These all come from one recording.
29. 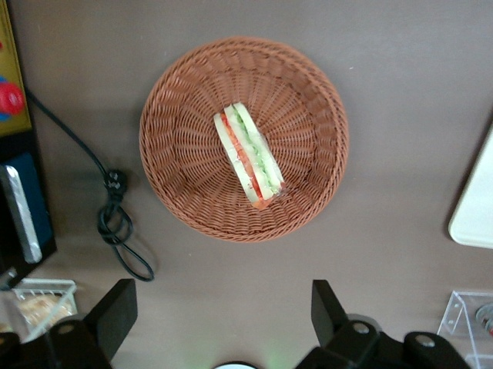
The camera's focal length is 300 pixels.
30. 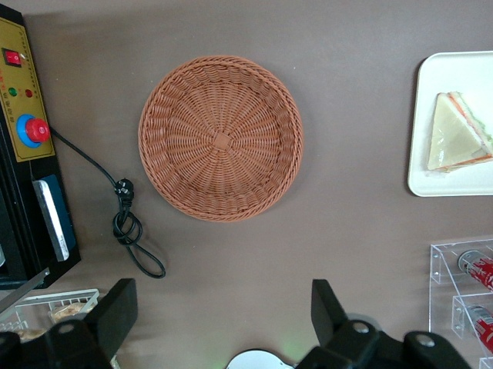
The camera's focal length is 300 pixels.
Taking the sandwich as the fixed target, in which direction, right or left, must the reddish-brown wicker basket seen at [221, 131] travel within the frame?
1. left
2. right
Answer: 2.
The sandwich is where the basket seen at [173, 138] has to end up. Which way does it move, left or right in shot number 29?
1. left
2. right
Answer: 2.
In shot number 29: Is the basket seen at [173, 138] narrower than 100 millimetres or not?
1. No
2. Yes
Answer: 1.
